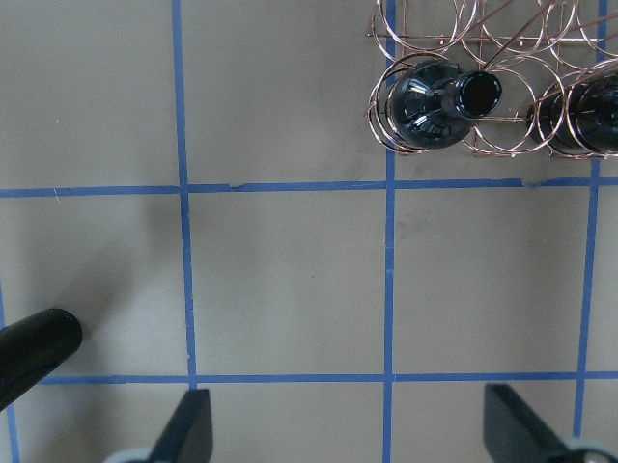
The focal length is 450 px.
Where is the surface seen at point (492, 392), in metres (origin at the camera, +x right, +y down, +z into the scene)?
(0.056, 0.050, 0.139)

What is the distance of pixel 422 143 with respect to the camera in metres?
0.372

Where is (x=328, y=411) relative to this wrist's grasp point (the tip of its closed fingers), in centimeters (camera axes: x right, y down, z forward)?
(1.1, 17.0, 40.9)

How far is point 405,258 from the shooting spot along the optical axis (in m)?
0.541

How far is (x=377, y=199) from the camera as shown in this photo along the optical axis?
0.533 meters

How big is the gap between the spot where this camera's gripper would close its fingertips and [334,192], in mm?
388

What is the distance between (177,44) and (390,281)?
37.3cm

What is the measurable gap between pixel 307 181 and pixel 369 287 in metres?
0.149

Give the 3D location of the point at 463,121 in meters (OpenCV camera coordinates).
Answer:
(0.120, -0.087, 0.351)

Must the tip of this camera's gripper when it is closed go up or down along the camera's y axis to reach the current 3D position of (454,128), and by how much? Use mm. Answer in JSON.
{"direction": "up", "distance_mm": 139}

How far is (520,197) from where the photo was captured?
52.9 centimetres

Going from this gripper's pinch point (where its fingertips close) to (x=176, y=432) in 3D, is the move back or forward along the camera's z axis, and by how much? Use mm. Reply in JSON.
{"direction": "back", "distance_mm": 44}

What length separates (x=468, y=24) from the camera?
0.492 m

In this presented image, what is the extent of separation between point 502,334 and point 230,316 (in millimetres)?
336

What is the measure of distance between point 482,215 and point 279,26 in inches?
12.66

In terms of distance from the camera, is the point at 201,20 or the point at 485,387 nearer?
the point at 201,20

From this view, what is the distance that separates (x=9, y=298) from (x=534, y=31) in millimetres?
704

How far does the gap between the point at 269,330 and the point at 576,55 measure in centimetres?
48.1

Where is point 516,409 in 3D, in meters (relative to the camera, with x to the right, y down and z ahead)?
(0.057, 0.050, 0.125)

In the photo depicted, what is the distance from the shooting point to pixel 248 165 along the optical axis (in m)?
0.531

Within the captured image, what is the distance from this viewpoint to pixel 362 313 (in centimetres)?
55.1

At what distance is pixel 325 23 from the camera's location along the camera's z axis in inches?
20.02

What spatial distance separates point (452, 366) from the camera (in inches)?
21.95
